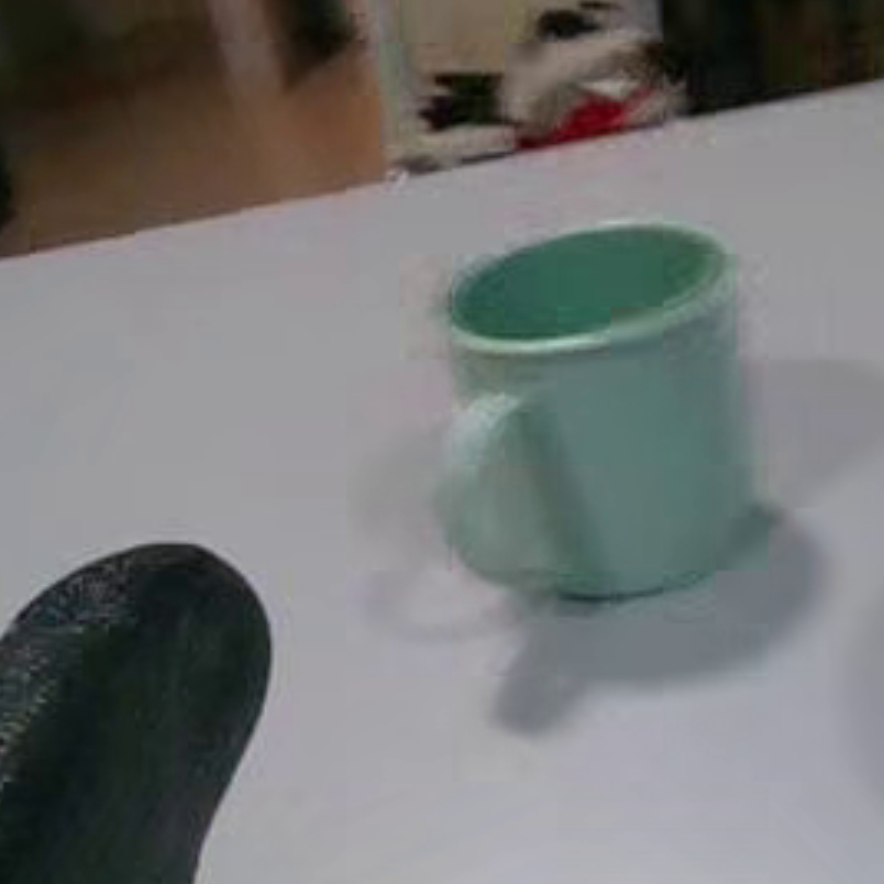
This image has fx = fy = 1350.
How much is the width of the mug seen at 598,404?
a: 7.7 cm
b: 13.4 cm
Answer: a
